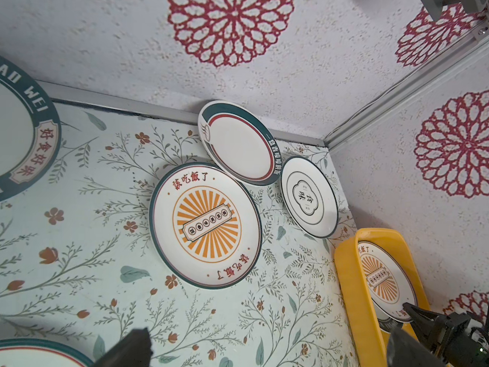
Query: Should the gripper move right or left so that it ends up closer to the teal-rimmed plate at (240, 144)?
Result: left
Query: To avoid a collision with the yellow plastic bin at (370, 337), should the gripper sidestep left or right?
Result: left
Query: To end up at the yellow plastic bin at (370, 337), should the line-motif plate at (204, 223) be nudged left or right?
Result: right
